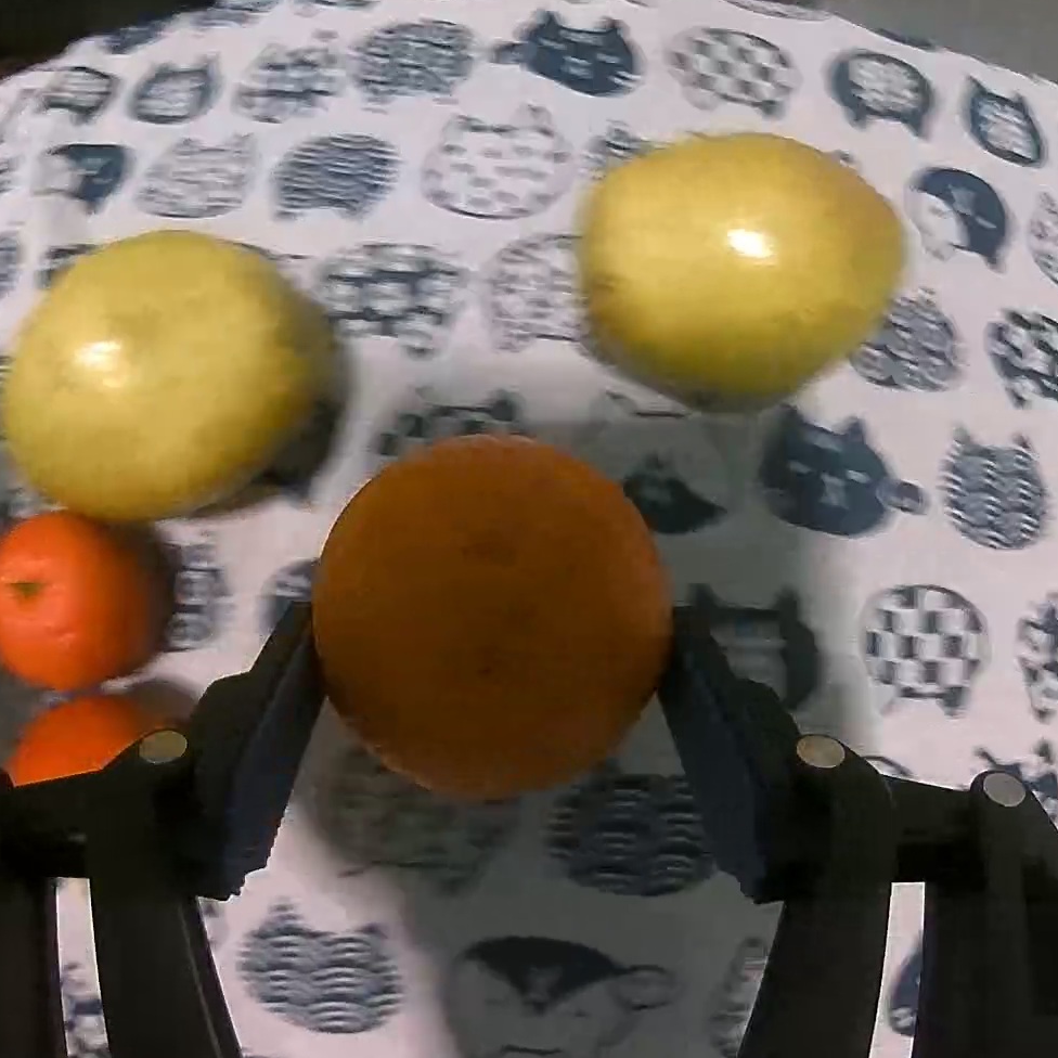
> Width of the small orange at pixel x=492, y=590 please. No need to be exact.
Around 2 inches across.
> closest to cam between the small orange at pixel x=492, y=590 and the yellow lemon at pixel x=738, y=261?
The small orange, it seems.
